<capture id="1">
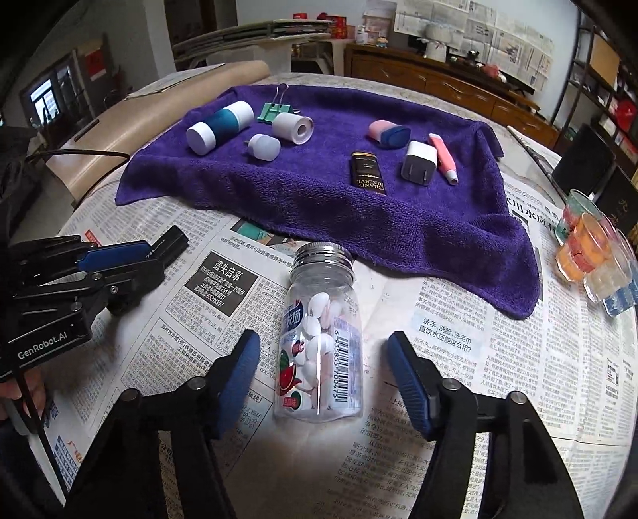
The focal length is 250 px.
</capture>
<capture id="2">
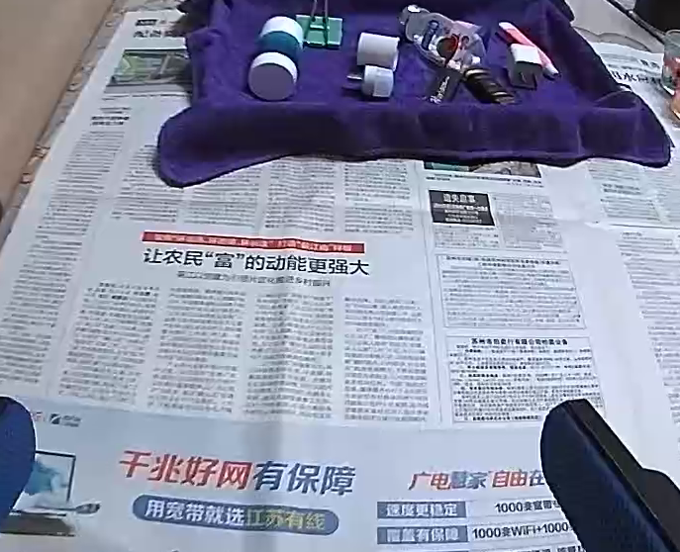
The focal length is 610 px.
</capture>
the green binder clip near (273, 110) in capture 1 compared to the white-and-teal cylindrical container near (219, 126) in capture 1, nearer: The white-and-teal cylindrical container
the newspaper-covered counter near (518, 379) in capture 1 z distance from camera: 103 mm
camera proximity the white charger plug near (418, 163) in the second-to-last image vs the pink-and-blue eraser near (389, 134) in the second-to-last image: The white charger plug
